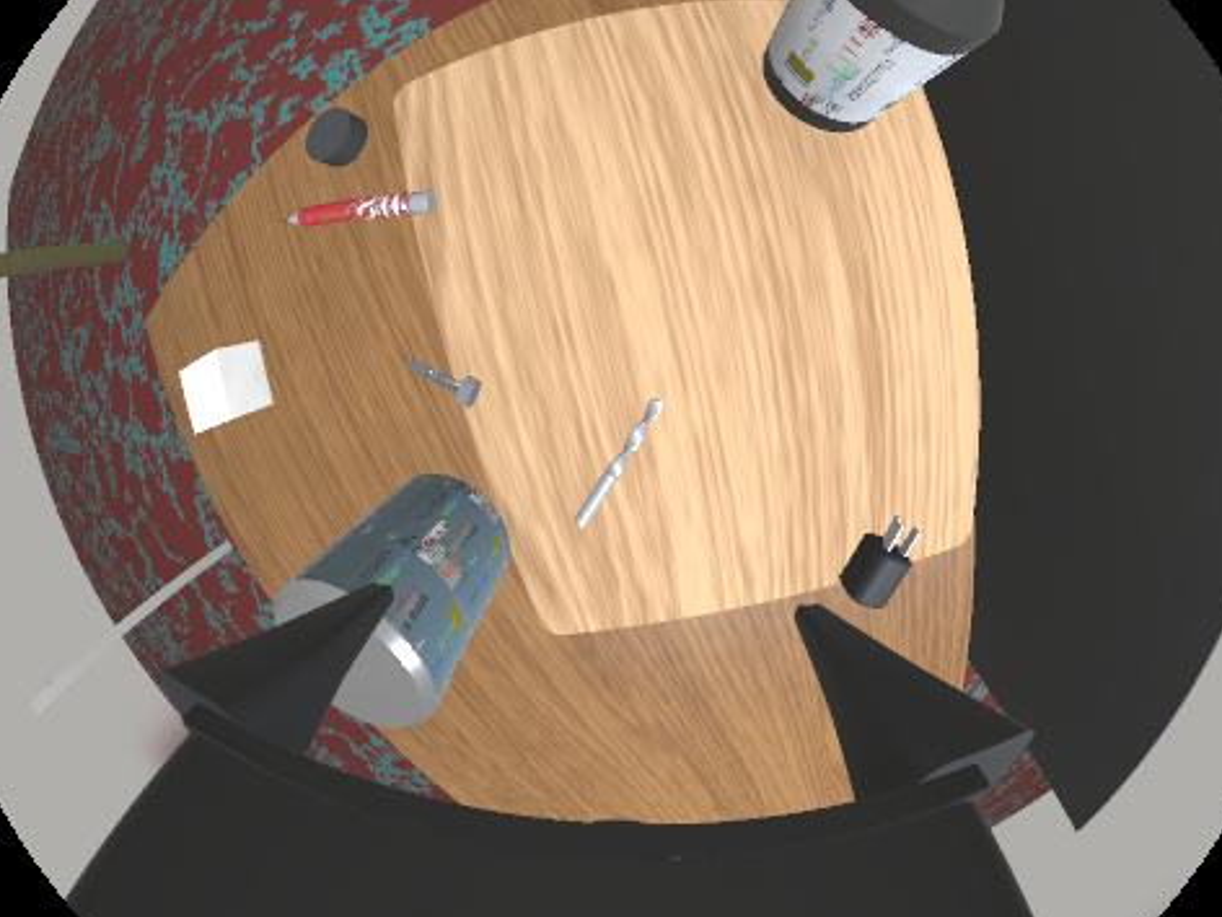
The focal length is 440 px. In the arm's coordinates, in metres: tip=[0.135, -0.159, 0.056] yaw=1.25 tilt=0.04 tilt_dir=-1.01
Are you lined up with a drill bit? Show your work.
Drill bit: pixel (617, 467)
Spot straight below the gripper: (615, 467)
Gap right in the image: about 0.001 m
Gap up in the image: about -0.001 m
Image right, in the arm's axes = (cos(yaw), sin(yaw)) = (cos(1.25), sin(1.25)) = (0.315, 0.949)
Image up, in the arm's axes = (-sin(yaw), cos(yaw)) = (-0.949, 0.315)
Move = gap right * image right + gap up * image up = 0.001 * (0.315, 0.949) + (-0.001) * (-0.949, 0.315) = (0.001, 0.001) m
New position = tip + move = (0.135, -0.159) + (0.001, 0.001) = (0.136, -0.158) m
Length of the move = sqrt(0.001^2 + 0.001^2) = 0.001 m
Lined up (within 0.02 m)? 0.001 < 0.02, so yes
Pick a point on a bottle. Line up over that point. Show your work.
Bottle: pixel (858, 53)
Spot straight below the gripper: (615, 467)
Gap right in the image: about 0.083 m
Gap up in the image: about 0.171 m
Image right, in the arm's axes = (cos(yaw), sin(yaw)) = (cos(1.25), sin(1.25)) = (0.315, 0.949)
Image up, in the arm's axes = (-sin(yaw), cos(yaw)) = (-0.949, 0.315)
Move = gap right * image right + gap up * image up = 0.083 * (0.315, 0.949) + 0.171 * (-0.949, 0.315) = (-0.136, 0.133) m
New position = tip + move = (0.135, -0.159) + (-0.136, 0.133) = (-0.001, -0.026) m
Length of the move = sqrt((-0.136)^2 + 0.133^2) = 0.190 m
Already lined up (within 0.02 m)? 0.190 >= 0.02, so no
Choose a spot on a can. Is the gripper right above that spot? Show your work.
Can: pixel (433, 594)
Spot straight below the gripper: (615, 467)
Gap right in the image: about -0.061 m
Gap up in the image: about -0.026 m
Image right, in the arm's axes = (cos(yaw), sin(yaw)) = (cos(1.25), sin(1.25)) = (0.315, 0.949)
Image up, in the arm's axes = (-sin(yaw), cos(yaw)) = (-0.949, 0.315)
Move = gap right * image right + gap up * image up = -0.061 * (0.315, 0.949) + (-0.026) * (-0.949, 0.315) = (0.005, -0.066) m
New position = tip + move = (0.135, -0.159) + (0.005, -0.066) = (0.140, -0.225) m
Length of the move = sqrt(0.005^2 + (-0.066)^2) = 0.066 m
Lined up (within 0.02 m)? 0.066 >= 0.02, so no
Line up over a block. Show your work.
Block: pixel (226, 384)
Spot straight below the gripper: (615, 467)
Gap right in the image: about -0.215 m
Gap up in the image: about 0.049 m
Image right, in the arm's axes = (cos(yaw), sin(yaw)) = (cos(1.25), sin(1.25)) = (0.315, 0.949)
Image up, in the arm's axes = (-sin(yaw), cos(yaw)) = (-0.949, 0.315)
Move = gap right * image right + gap up * image up = -0.215 * (0.315, 0.949) + 0.049 * (-0.949, 0.315) = (-0.114, -0.189) m
New position = tip + move = (0.135, -0.159) + (-0.114, -0.189) = (0.021, -0.348) m
Length of the move = sqrt((-0.114)^2 + (-0.189)^2) = 0.221 m
Already lined up (within 0.02 m)? 0.221 >= 0.02, so no
